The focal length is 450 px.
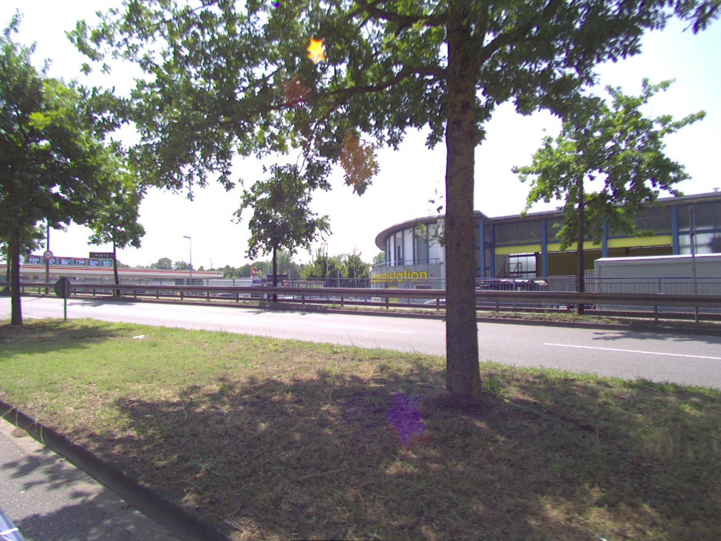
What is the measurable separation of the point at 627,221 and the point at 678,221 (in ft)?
44.5

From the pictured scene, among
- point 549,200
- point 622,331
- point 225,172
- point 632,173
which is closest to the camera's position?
point 225,172

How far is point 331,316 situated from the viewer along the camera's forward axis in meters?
15.9

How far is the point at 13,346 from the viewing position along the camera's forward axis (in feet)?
27.9

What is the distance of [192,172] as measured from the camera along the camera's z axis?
5035mm

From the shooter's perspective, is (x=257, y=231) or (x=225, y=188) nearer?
(x=225, y=188)

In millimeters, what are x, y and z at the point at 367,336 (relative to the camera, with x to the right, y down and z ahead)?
(129, 1510, 10592)

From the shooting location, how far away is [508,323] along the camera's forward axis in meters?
13.1

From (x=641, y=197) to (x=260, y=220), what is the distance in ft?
45.9

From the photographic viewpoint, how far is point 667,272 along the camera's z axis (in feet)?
49.1

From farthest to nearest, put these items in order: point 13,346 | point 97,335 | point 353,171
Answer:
point 97,335
point 13,346
point 353,171

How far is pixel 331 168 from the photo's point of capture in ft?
19.6

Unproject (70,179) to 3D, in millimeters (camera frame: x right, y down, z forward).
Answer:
(-7360, -2244, 10891)

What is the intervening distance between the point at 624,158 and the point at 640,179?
2.42 ft

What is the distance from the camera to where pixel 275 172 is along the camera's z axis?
6263 mm

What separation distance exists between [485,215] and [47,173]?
23.2m

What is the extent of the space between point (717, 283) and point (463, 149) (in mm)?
13507

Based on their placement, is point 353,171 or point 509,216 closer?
point 353,171

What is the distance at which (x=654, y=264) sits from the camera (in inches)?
595

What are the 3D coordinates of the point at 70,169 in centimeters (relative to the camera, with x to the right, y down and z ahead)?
(-737, -249, 1092)

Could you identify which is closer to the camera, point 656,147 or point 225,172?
point 225,172

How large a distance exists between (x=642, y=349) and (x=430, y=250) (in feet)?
71.0

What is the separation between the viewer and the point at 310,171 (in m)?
6.43
